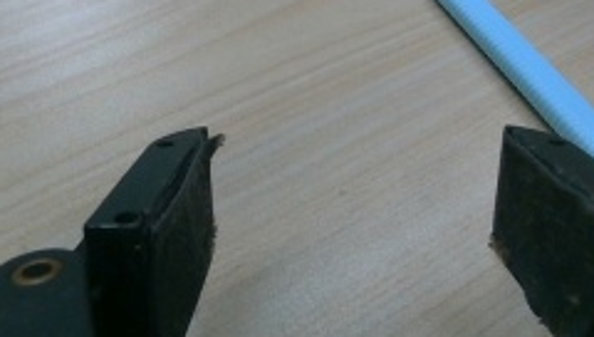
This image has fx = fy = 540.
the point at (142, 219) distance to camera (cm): 7.0
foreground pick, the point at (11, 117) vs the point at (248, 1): point at (11, 117)
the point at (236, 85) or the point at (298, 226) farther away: point at (236, 85)
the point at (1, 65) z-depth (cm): 15.6
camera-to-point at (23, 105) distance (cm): 14.8
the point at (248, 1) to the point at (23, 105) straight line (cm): 7.5
